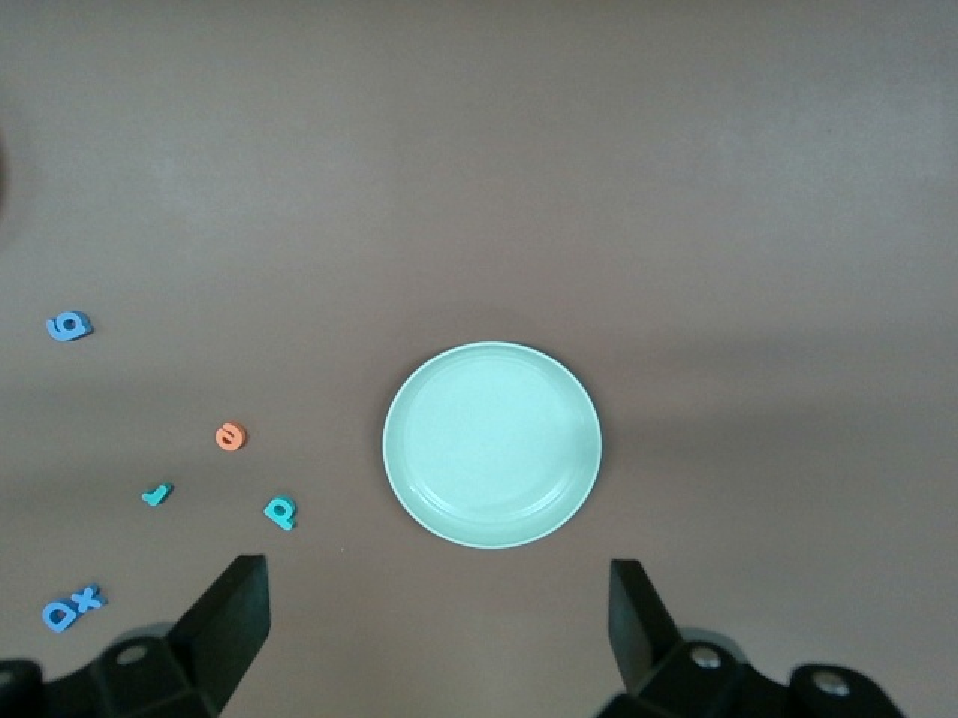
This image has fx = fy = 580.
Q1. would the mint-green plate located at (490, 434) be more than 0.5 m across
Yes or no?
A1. No

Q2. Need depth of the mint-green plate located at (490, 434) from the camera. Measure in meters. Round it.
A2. 0.55 m

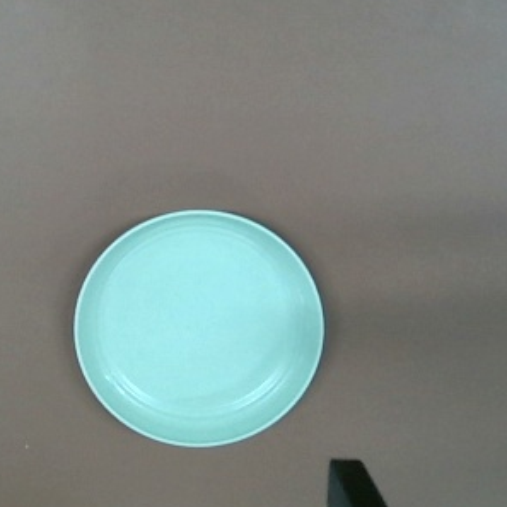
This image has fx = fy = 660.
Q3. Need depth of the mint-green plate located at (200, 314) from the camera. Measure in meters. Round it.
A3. 0.55 m

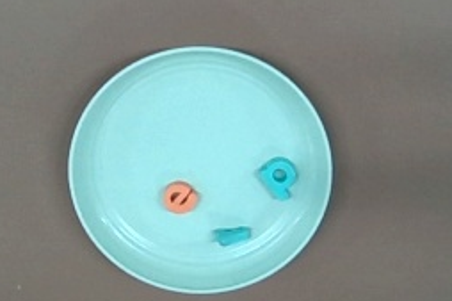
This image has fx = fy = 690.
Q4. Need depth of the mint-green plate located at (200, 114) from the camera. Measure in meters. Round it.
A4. 0.53 m

